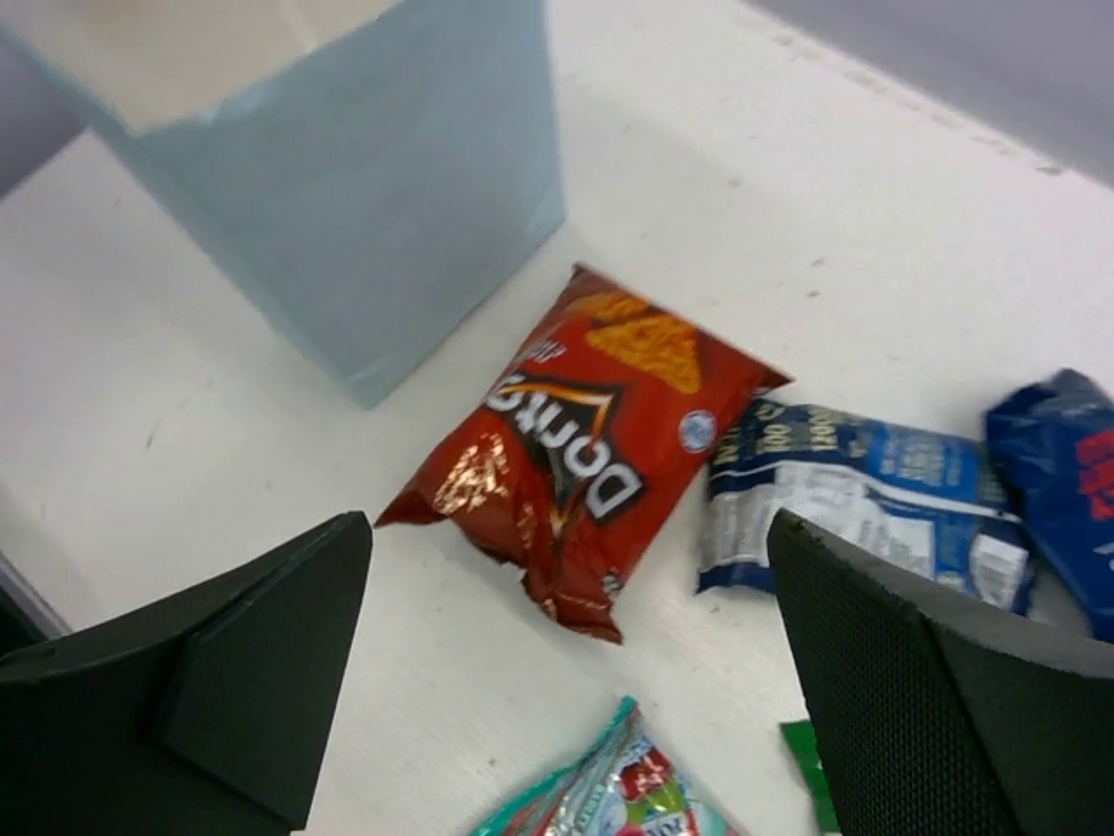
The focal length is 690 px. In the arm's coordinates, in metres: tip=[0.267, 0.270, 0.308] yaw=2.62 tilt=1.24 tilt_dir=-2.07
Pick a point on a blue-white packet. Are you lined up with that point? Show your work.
Blue-white packet: pixel (914, 495)
Spot straight below the gripper: (596, 616)
Error right in the picture ~ 0.186 m
Error up in the picture ~ 0.071 m
Picture right, in the arm's axes = (cos(yaw), sin(yaw)) = (cos(2.62), sin(2.62)) = (-0.867, 0.498)
Picture up, in the arm's axes = (-sin(yaw), cos(yaw)) = (-0.498, -0.867)
Move = error right * picture right + error up * picture up = 0.186 * (-0.867, 0.498) + 0.071 * (-0.498, -0.867) = (-0.197, 0.031) m
Goal = tip + move = (0.267, 0.270) + (-0.197, 0.031) = (0.070, 0.301) m
Length of the move = sqrt((-0.197)**2 + 0.031**2) = 0.199 m
Lined up (within 0.02 m)? 0.199 >= 0.02, so no
